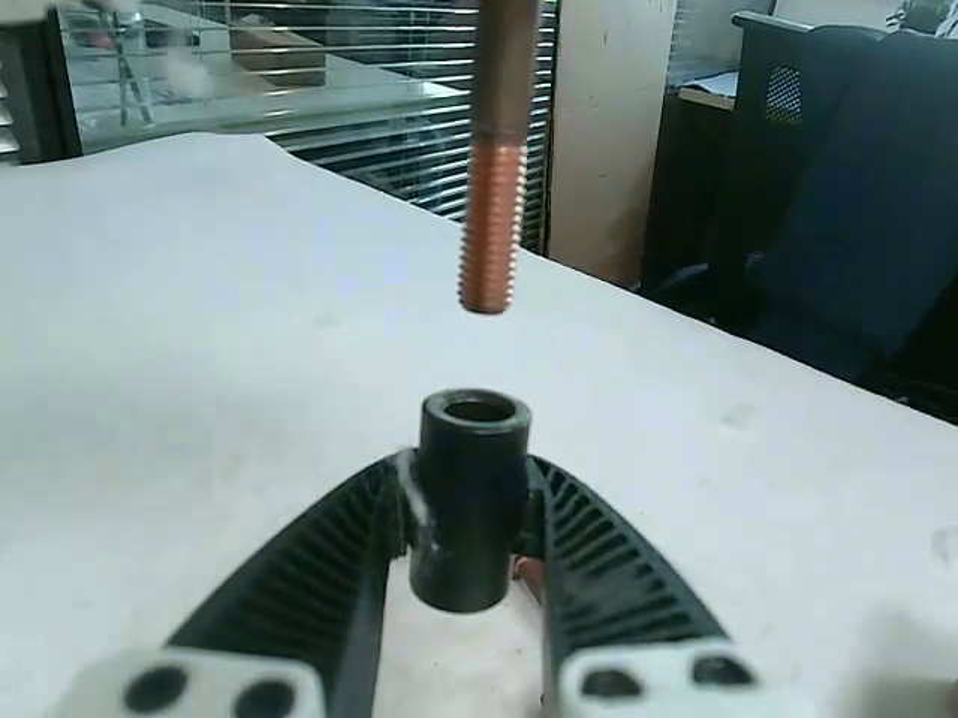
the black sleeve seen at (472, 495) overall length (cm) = 4.1
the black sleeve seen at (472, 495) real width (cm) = 2.2
